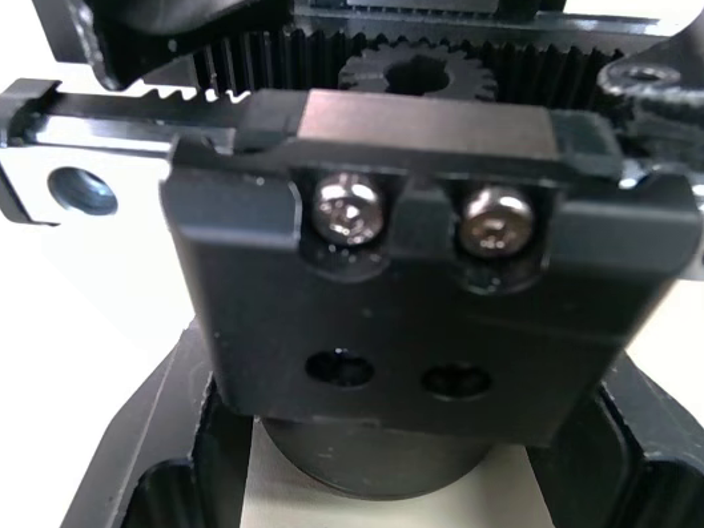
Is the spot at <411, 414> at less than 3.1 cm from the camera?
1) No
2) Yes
1
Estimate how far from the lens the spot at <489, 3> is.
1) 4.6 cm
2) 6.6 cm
2
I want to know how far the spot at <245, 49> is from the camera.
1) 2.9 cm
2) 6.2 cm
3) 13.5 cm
2
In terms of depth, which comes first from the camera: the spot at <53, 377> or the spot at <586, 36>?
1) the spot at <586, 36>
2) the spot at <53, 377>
1
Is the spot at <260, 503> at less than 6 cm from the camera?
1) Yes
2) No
2
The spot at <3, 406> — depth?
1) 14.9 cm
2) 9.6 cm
2
